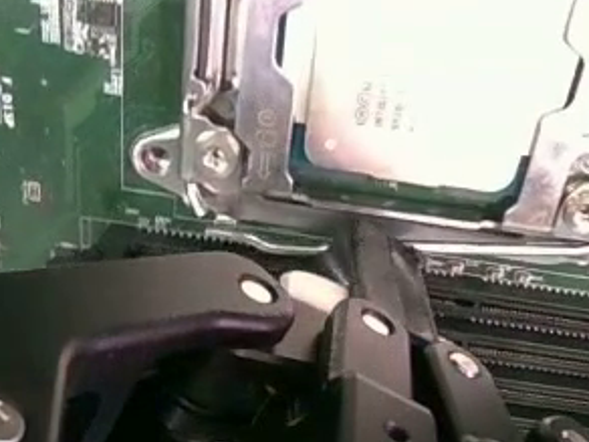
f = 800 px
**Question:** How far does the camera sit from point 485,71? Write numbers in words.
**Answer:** fourteen centimetres

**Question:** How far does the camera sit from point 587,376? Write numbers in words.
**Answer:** seventeen centimetres

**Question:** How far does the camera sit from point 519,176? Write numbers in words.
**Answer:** fifteen centimetres

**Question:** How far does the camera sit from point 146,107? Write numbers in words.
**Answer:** sixteen centimetres

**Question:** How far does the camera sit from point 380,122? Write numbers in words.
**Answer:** fourteen centimetres

